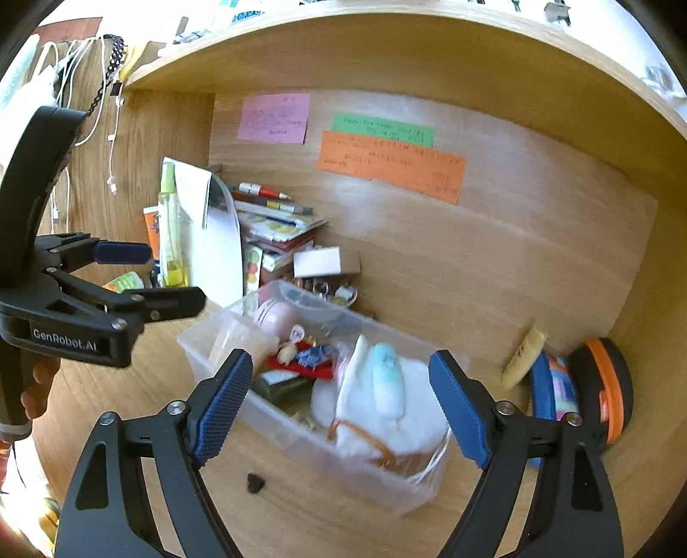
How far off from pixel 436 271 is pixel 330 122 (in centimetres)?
26.7

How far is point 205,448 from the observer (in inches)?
2.30

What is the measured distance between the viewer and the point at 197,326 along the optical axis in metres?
0.241

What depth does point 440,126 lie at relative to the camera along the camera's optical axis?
0.277 meters

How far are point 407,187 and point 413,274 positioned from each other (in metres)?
0.125

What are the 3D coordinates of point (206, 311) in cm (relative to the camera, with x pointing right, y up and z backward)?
(-20.6, -4.0, -37.4)

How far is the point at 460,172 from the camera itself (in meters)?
0.292

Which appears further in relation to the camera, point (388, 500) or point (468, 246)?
point (468, 246)

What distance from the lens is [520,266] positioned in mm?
298

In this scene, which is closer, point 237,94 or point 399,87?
point 399,87

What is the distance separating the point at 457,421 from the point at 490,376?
0.336 m

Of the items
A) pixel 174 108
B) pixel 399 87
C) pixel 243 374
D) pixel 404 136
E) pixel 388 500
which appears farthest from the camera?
pixel 174 108

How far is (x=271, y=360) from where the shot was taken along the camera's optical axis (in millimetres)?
252

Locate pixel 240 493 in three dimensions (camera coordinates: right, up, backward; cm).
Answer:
(-8.5, -17.9, -16.5)

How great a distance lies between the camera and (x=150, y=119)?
0.298 meters

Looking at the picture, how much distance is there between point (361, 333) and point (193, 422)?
0.256 meters

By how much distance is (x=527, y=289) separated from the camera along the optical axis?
303 millimetres
